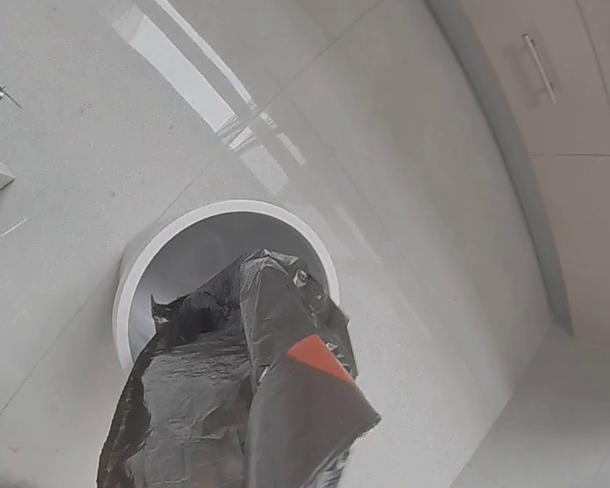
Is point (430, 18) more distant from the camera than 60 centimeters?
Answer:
Yes
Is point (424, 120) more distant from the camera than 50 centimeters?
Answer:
Yes
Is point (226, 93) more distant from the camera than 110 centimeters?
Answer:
No
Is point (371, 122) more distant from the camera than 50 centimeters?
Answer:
Yes
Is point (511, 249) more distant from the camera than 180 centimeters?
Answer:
No
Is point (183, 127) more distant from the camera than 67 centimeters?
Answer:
No
